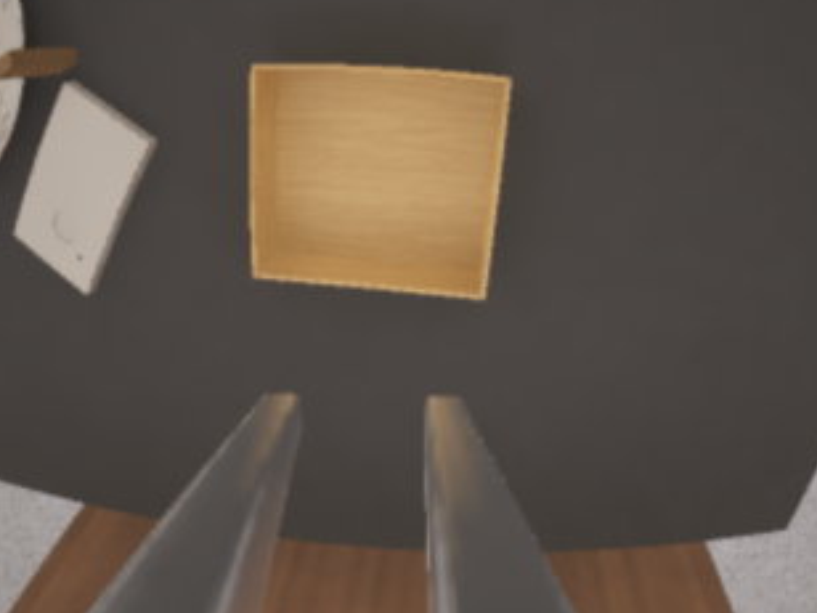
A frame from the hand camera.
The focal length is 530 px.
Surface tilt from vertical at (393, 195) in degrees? 90
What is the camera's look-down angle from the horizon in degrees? 65
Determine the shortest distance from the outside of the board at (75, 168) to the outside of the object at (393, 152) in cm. 8.6
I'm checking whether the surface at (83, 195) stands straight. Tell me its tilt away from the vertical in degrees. 89
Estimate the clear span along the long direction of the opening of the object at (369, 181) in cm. 13.2
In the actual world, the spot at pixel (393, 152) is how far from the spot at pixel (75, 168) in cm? 22.8
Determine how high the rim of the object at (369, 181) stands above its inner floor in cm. 3.9
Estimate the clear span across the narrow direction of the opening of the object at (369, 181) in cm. 11.8
